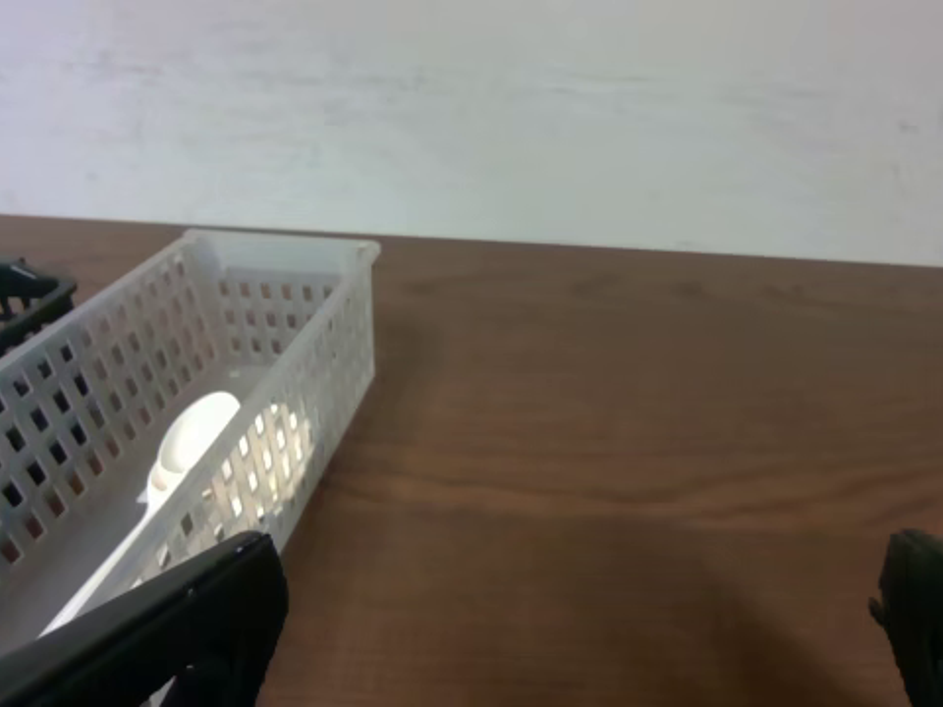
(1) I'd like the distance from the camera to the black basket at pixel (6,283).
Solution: Its depth is about 33.9 centimeters.
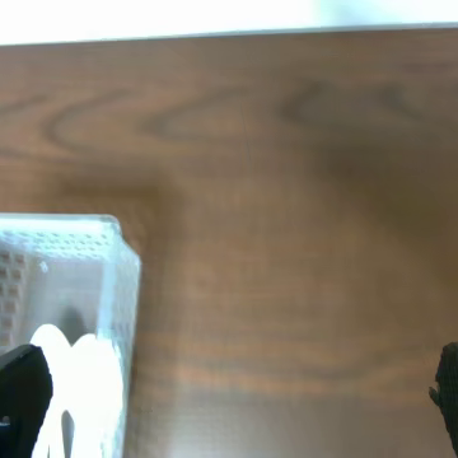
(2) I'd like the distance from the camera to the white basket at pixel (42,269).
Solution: Its depth is about 37.7 centimeters.
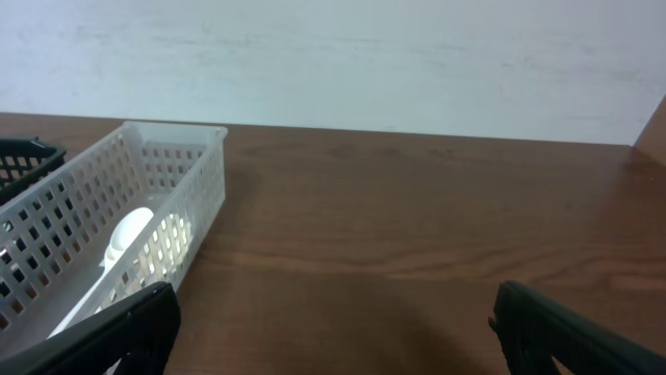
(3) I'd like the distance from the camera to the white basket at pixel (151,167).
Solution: Its depth is about 40.1 centimeters.
